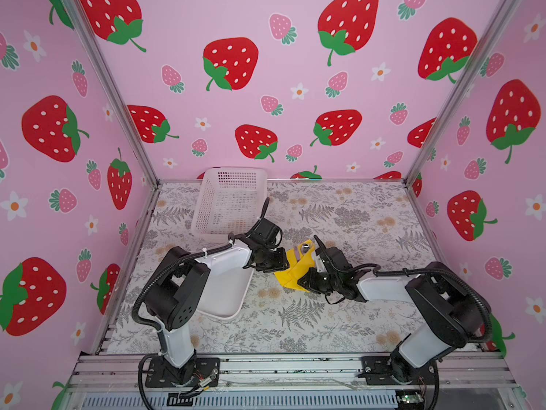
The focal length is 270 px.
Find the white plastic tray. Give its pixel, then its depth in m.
(225, 299), 0.914 m
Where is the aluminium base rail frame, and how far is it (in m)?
(329, 382), 0.743 m
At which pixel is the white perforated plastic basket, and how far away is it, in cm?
(230, 200), 117.0 cm
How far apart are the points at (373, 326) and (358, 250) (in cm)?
27.4
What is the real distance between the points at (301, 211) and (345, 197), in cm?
21.5
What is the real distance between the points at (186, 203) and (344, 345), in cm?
81.0
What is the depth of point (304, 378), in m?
0.745
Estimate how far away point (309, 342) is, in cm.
80.9
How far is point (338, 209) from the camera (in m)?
1.146
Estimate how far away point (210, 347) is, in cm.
80.1
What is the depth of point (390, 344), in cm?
80.4
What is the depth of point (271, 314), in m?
0.860
